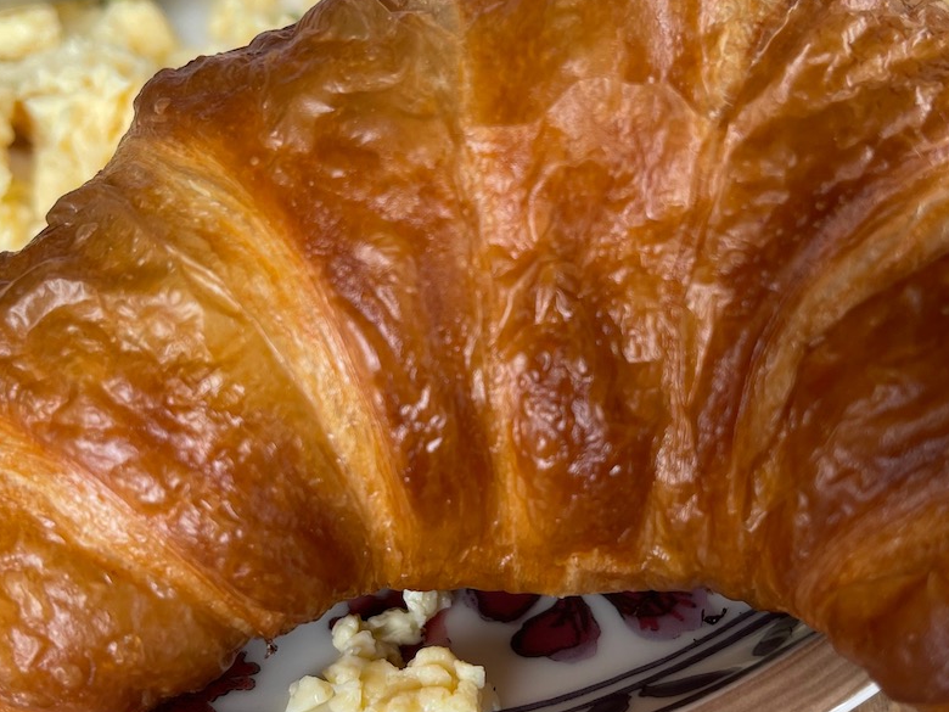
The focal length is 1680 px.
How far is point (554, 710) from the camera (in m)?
0.187
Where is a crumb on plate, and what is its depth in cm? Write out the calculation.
Location: (393, 680)
Edges: (295, 682), (484, 680)
Span in the image = sqrt((484 - 295)^2 + (682 - 680)^2) = 189 px
True span: about 2.1 cm
Depth = focal length * true span / span in the image = 1680 * 2.1 / 189 = 18.7 cm
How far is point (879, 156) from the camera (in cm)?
16.2
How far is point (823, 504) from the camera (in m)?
0.160
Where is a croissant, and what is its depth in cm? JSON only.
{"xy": [610, 364], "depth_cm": 16.8}
